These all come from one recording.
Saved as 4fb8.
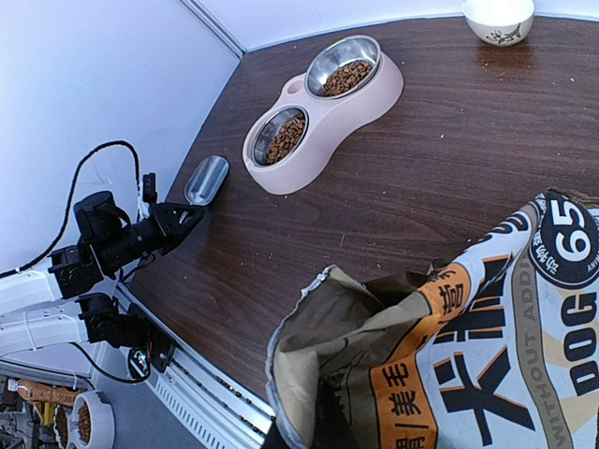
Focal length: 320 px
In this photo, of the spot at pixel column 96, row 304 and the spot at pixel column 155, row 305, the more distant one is the spot at pixel column 155, row 305.
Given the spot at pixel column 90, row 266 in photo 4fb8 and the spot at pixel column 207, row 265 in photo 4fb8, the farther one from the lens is the spot at pixel column 207, row 265 in photo 4fb8.
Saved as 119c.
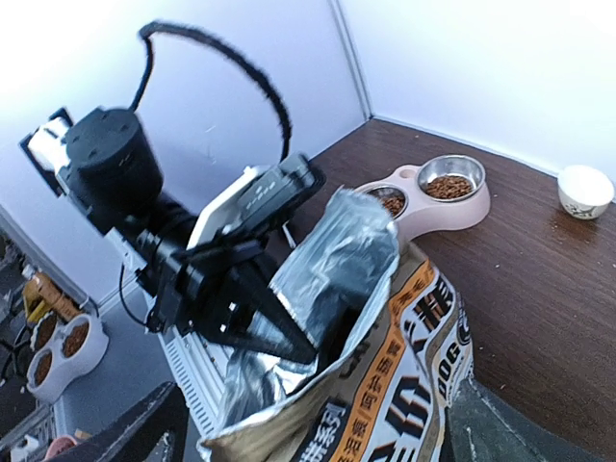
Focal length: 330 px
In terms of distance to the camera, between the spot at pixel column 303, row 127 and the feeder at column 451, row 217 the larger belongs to the spot at pixel column 303, row 127.
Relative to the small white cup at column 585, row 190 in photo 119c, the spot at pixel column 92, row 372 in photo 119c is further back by 12 centimetres.
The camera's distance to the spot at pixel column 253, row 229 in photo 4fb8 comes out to 51 centimetres.
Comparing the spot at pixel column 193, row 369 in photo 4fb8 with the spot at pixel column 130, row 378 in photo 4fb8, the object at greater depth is the spot at pixel column 130, row 378 in photo 4fb8.
